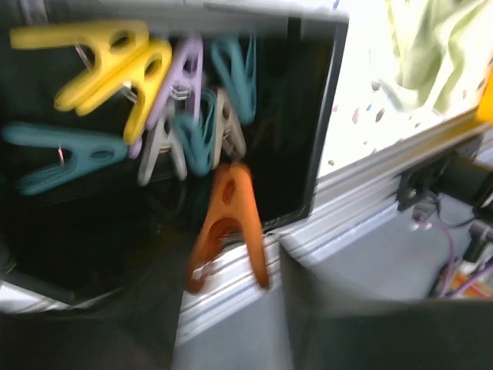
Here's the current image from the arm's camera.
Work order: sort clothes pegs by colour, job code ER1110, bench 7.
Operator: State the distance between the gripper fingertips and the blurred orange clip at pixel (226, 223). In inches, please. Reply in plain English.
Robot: 0.7 inches.
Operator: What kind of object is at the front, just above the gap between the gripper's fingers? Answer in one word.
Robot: Clothespin
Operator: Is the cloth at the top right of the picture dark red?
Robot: No, it's pale green.
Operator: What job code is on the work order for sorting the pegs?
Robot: The job code is ER1110.
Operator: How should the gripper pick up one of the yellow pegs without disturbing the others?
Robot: Close gently on its sides and lift it straight up, away from the pegs touching it.
